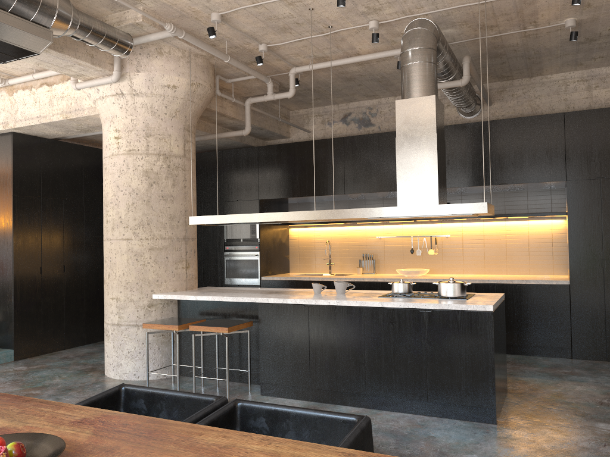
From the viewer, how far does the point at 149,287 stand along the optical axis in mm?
5847

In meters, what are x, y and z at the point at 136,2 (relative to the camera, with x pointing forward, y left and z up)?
(5.02, 1.60, 2.15)

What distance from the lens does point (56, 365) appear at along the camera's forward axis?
6605mm

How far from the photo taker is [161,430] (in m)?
2.07

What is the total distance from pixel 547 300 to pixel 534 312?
8.7 inches

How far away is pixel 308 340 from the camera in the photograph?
4.91m

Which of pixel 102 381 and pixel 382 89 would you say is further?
pixel 382 89

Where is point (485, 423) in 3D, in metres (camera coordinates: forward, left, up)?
(4.23, -1.45, -1.57)

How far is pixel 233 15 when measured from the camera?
534 cm

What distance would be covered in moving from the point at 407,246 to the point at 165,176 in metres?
4.08

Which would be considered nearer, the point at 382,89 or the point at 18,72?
the point at 18,72

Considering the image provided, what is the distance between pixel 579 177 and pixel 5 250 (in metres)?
7.38

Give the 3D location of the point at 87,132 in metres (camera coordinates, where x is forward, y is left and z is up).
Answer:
(7.14, 2.94, 1.29)

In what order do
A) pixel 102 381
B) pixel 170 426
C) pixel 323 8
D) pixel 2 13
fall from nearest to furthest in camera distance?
pixel 170 426
pixel 2 13
pixel 323 8
pixel 102 381

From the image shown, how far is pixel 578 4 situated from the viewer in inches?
186

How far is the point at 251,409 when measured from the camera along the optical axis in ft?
8.11

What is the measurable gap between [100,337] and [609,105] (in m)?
8.12

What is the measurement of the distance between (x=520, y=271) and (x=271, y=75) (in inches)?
177

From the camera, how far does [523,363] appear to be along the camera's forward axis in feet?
20.4

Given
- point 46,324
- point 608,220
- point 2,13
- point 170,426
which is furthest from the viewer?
point 46,324

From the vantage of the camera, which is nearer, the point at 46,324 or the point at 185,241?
the point at 185,241

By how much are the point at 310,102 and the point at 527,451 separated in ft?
21.0

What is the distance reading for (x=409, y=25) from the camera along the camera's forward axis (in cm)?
503
